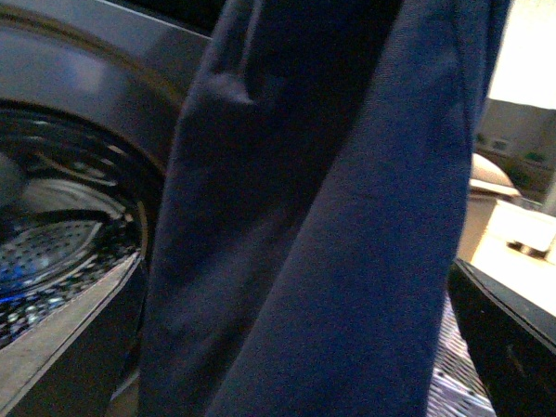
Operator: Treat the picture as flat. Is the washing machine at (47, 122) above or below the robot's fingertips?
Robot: Above.
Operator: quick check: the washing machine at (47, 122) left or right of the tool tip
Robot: Left.
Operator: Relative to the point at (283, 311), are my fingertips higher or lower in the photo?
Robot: Higher.
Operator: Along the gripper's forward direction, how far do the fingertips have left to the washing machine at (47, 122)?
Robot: 0.229 meters.
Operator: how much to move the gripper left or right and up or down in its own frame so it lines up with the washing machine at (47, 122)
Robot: Left: 0.192 meters, down: 0.034 meters.
